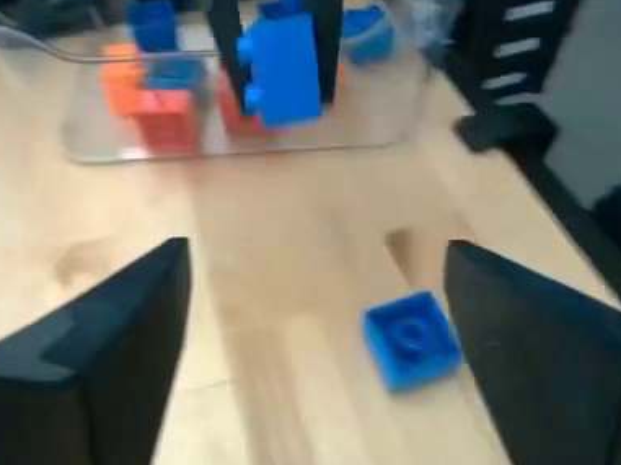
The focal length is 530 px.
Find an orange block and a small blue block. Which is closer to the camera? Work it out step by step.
Orange block: at (165, 116), depth ≈ 30.9 cm
Small blue block: at (369, 35), depth ≈ 37.6 cm
Compare the depths: 30.9 < 37.6
Closer: orange block
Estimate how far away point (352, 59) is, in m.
0.38
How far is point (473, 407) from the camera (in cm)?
22.3
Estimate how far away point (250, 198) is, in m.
0.30
